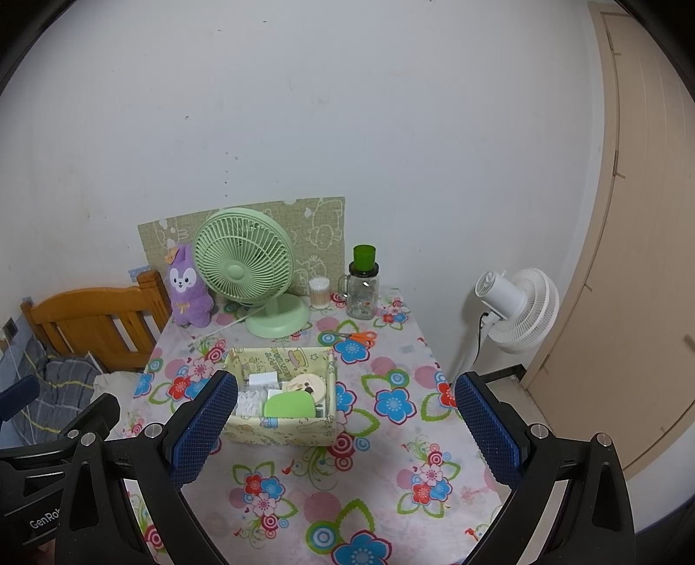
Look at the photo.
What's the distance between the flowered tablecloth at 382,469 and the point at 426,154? I'd say 0.718 m.
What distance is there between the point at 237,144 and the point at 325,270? I'd say 0.424 m.
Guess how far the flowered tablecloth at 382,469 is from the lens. About 0.372 m from the camera.
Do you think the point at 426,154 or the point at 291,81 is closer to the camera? I'd say the point at 291,81.
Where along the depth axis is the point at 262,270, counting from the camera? Its depth is about 0.485 m.
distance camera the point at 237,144 I'd estimate 0.528 m.
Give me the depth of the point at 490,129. The depth is 0.576 m.
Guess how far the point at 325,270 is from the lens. 0.765 m from the camera.
